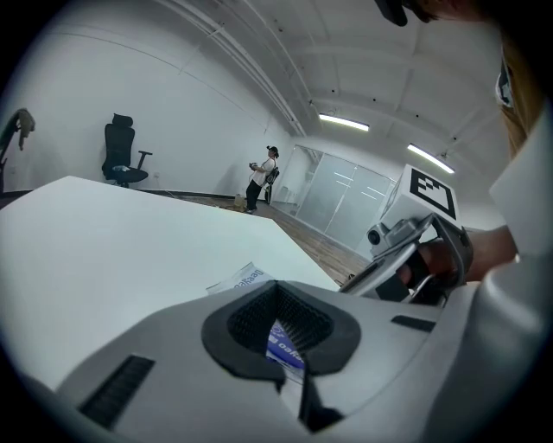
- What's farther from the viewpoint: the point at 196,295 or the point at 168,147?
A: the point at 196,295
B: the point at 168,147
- B
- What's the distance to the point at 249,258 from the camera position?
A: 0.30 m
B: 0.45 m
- A
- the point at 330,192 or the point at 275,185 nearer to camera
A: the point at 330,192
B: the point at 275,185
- A
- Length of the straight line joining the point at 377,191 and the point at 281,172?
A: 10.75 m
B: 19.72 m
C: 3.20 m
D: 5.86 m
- C
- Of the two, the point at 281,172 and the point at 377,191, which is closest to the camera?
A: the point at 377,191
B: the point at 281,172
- A
